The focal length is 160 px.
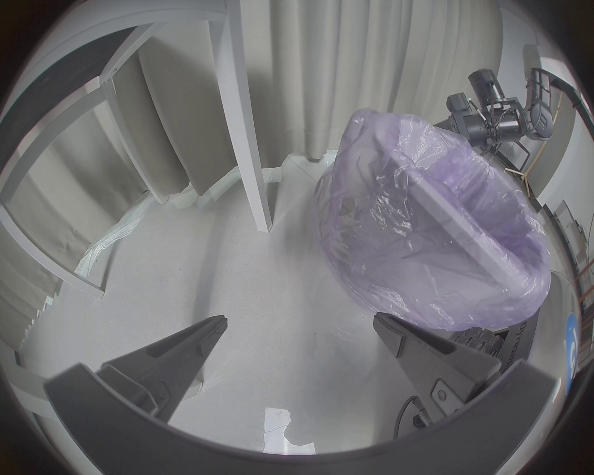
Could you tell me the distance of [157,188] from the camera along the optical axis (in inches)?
14.29

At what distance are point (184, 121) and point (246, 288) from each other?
38.4cm

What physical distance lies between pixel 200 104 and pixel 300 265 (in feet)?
1.41

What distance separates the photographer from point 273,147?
1.352ft

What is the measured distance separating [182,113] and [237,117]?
0.772 ft

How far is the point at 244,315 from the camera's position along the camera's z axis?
0.25m

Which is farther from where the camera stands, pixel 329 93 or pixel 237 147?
pixel 329 93

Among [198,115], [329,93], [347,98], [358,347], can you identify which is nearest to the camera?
[358,347]

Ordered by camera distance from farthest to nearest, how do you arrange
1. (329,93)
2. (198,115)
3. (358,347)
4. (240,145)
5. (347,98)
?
1. (347,98)
2. (329,93)
3. (198,115)
4. (358,347)
5. (240,145)

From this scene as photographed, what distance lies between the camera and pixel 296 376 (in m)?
0.19

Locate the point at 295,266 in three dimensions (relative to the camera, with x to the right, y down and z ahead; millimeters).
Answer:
(-2, 55, 301)

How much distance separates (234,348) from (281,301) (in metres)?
0.11

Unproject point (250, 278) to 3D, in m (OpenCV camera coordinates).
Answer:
(-0.086, 0.076, 0.287)

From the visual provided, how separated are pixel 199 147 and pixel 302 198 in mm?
299

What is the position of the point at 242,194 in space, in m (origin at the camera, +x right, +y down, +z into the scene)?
(-0.155, -0.122, 0.435)

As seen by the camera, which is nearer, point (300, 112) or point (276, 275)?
point (276, 275)

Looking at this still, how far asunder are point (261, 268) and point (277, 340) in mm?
131

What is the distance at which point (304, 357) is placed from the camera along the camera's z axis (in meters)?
0.21

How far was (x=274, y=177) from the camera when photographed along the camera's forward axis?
47.5 centimetres

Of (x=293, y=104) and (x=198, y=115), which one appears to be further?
(x=293, y=104)

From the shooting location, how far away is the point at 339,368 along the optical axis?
198 millimetres

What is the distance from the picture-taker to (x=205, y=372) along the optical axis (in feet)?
0.62

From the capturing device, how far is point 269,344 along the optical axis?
8.74 inches
